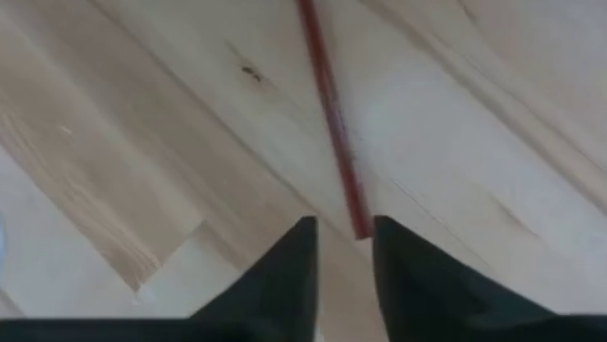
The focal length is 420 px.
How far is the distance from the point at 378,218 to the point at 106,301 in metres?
0.120

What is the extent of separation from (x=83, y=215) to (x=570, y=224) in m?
0.200

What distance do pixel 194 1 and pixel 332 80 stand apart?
71 millimetres

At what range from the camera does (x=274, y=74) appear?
17.5 cm

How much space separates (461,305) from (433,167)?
0.315ft

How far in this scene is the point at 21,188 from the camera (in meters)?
0.186

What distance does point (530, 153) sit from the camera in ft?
0.530

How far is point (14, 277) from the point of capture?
18.4cm

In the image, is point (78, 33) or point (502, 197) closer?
point (502, 197)

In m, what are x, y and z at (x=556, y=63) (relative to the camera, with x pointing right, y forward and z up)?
(0.100, 0.162, 0.043)

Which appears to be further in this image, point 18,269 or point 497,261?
point 18,269

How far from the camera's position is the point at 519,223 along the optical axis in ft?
0.527

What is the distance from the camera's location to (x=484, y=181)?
0.535ft

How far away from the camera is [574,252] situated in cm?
15.8

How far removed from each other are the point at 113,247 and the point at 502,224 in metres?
0.161

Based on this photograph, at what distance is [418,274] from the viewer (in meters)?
0.090

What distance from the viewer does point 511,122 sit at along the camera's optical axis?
163 mm

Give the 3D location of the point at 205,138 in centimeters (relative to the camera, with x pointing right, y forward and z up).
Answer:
(-4.2, 17.7, 1.4)

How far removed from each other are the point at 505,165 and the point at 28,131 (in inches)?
8.10

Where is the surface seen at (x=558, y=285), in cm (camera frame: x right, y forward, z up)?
(9.7, 15.8, -4.3)

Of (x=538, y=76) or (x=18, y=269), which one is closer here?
(x=538, y=76)
